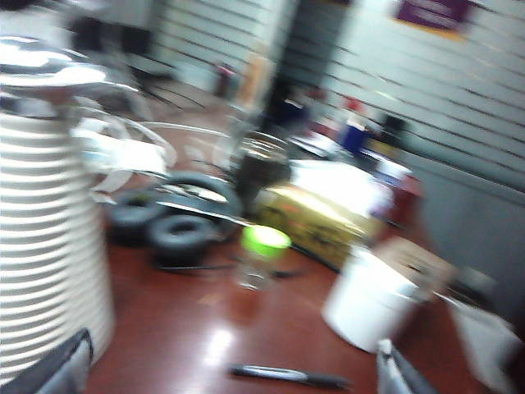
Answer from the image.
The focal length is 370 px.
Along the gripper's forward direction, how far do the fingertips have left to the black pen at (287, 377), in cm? About 19.5 centimeters
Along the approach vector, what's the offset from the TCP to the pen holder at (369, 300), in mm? About 278 millimeters
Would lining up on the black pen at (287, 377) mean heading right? Yes
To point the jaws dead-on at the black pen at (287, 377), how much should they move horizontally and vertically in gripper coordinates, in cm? 2.7 centimeters right, 28.5 centimeters down
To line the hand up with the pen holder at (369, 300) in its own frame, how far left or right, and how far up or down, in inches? 5.1 inches right, 10.0 inches down
